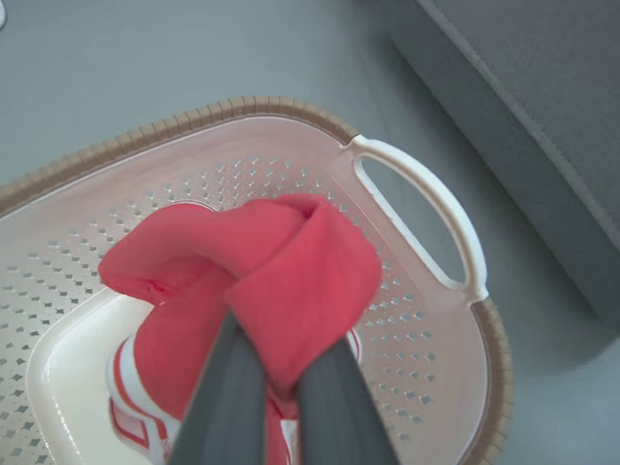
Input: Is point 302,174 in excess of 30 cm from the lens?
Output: No
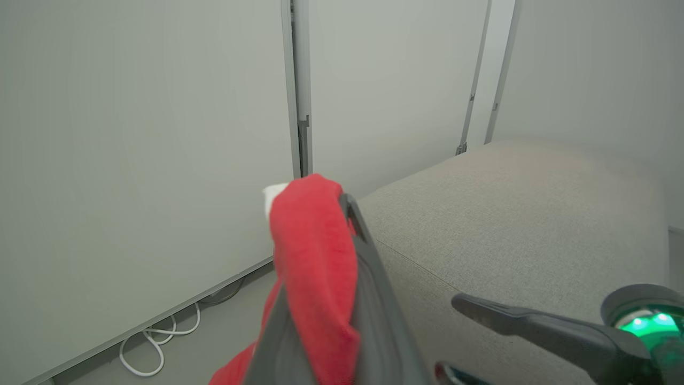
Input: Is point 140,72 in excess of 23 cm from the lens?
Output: Yes
